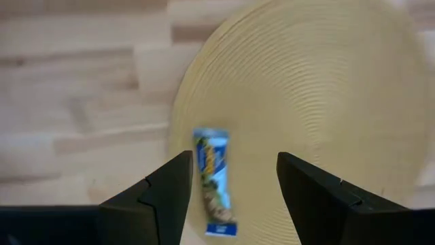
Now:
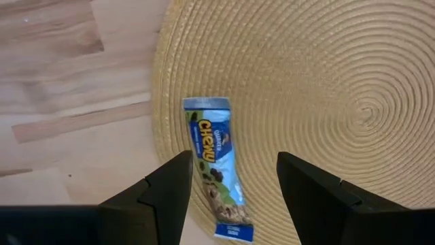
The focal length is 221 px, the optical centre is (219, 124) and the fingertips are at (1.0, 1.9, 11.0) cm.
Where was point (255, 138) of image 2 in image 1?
[243, 159]
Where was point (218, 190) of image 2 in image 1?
[213, 196]
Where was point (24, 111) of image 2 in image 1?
[66, 129]
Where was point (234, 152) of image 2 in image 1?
[228, 168]
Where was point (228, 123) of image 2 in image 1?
[225, 148]
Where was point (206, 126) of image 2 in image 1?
[209, 150]
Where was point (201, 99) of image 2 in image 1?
[207, 129]
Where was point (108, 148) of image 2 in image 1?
[129, 161]
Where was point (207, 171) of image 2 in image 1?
[207, 181]
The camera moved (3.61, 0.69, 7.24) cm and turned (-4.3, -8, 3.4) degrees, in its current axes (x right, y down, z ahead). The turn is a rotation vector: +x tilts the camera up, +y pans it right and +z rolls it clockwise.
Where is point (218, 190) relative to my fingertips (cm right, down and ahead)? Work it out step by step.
In image 1: (213, 196)
Lens distortion: small
With the camera's turn undone = (213, 196) rotated by (4.3, 8, -3.4) degrees = (248, 178)
Parallax in x = 248 - 218 = 30 px
Pixels from centre = 248 - 219 = 29 px
Depth = (focal length * move right - pixels from centre * move ahead) / parallax = (221 * 3.61 - 29 * 7.24) / 30 = (797.81 - 209.96) / 30 = 587.85 / 30 = 19.6 cm
Right of the camera = (x - centre x) * depth / focal length = (218 - 219) * 19.6 / 221 = -0.1 cm
Down from the camera = (y - centre y) * depth / focal length = (190 - 124) * 19.6 / 221 = 5.9 cm
From the fingertips = (right, down, depth) - fingertips = (-0.1, 5.9, 19.6) - (1.0, 1.9, 11.0) = (-1.1, 4.0, 8.6) cm
Between the fingers? no
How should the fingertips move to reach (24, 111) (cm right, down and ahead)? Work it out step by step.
In image 1: (66, 129)
Lens distortion: small
With the camera's turn undone = (66, 129) rotated by (4.3, 8, -3.4) degrees = (108, 120)
Parallax in x = 108 - 24 = 84 px
Pixels from centre = 108 - 219 = -111 px
Depth = (focal length * move right - pixels from centre * move ahead) / parallax = (221 * 3.61 - (-111) * 7.24) / 84 = (797.81 - (-803.64)) / 84 = 1601.45 / 84 = 19.1 cm
Right of the camera: about -17.1 cm
Down from the camera: about -1.1 cm
From the fingertips = (right, down, depth) - fingertips = (-17.1, -1.1, 19.1) - (1.0, 1.9, 11.0) = (-18.1, -3.0, 8.1) cm
Between the fingers? no
